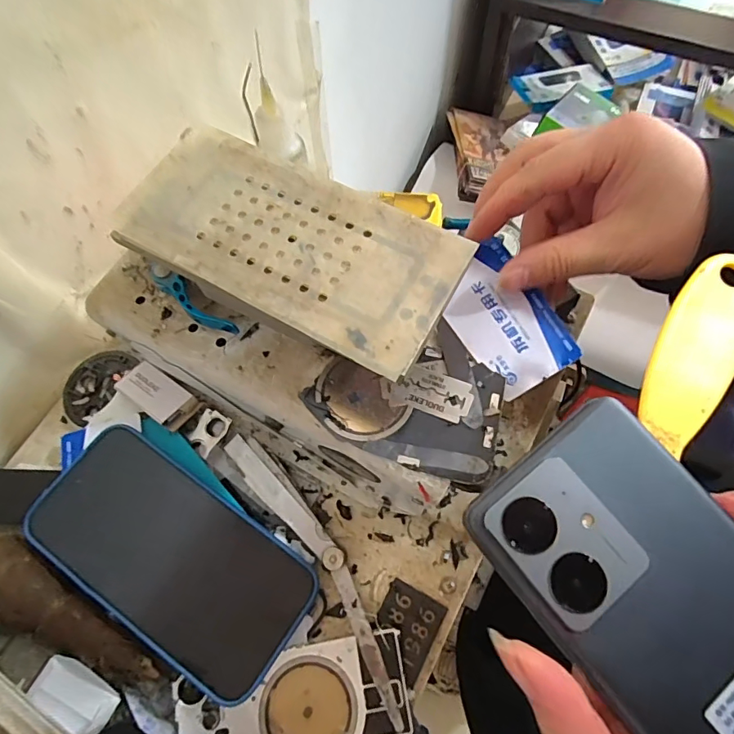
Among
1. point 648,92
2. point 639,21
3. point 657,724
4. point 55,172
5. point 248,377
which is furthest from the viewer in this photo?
point 648,92

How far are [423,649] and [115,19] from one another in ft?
1.482

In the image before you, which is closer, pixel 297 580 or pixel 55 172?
pixel 297 580

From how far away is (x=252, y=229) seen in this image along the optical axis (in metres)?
0.236

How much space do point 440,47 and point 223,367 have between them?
935 millimetres

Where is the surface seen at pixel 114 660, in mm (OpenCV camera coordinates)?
(-138, 161, 262)

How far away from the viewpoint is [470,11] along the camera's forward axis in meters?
0.866

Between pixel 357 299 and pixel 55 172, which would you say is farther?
pixel 55 172

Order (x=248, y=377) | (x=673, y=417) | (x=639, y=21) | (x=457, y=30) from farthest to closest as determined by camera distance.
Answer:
(x=457, y=30)
(x=639, y=21)
(x=248, y=377)
(x=673, y=417)

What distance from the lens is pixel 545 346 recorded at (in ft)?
0.860

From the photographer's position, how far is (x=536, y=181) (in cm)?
23.8

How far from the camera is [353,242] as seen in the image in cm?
23.0

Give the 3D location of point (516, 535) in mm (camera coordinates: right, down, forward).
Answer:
(52, 59, 167)

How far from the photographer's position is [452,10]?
86.5 centimetres

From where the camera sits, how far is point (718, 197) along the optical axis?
216 millimetres

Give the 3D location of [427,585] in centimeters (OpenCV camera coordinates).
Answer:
(3.7, 13.3, 29.0)

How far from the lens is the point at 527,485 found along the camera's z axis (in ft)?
0.566

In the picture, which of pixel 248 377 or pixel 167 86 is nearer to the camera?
pixel 248 377

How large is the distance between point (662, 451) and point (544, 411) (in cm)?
15.1

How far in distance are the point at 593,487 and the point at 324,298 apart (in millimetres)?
134

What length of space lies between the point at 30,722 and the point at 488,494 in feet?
0.727

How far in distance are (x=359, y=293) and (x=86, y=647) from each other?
24.6cm

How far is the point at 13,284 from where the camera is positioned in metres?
0.342
